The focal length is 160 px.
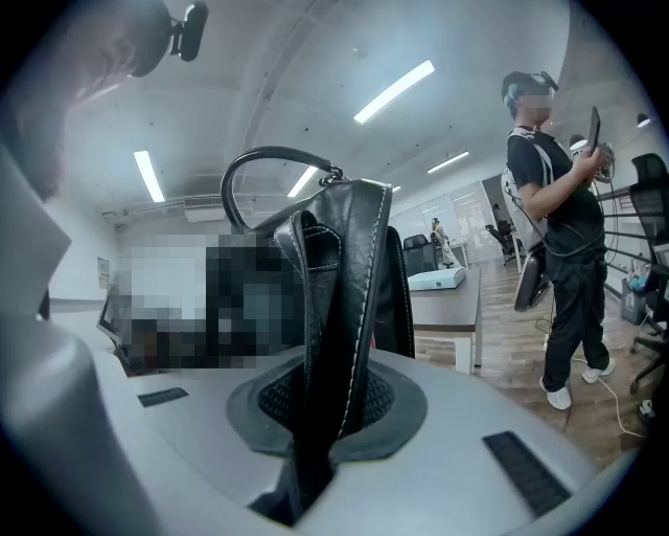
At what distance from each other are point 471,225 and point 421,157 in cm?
276.8

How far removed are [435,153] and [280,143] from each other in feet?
15.411

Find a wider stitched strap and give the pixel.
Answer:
[350, 305]

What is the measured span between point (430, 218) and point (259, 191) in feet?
18.701

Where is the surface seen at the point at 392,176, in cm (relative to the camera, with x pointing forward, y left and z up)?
(533.6, -223.7, 340.3)

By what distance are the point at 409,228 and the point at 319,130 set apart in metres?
4.588

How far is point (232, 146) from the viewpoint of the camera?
2.146m

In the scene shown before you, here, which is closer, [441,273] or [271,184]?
[441,273]

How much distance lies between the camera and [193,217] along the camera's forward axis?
9.470 ft

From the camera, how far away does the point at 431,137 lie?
3364 mm

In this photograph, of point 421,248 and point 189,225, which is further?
point 189,225

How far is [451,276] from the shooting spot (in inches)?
28.66

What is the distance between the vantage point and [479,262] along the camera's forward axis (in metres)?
3.900

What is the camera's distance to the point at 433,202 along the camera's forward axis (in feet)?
15.792

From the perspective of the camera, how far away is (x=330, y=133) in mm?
2908

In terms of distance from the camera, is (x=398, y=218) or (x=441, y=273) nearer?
(x=441, y=273)

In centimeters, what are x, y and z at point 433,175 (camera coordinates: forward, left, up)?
(454.2, -348.3, 316.6)

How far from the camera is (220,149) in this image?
6.856 feet
